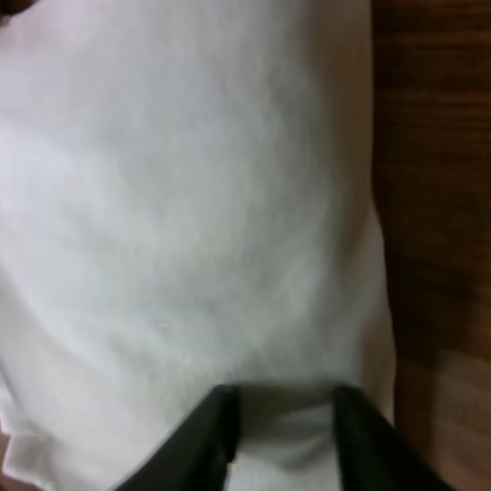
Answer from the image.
From the end effector fingertips to the white cloth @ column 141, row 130 it is 6.3 cm.
